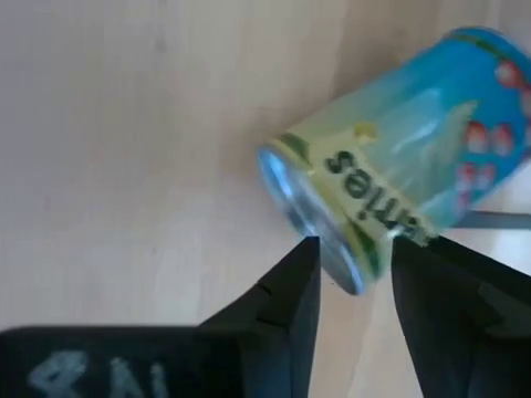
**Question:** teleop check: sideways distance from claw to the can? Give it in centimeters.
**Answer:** right by 0.7

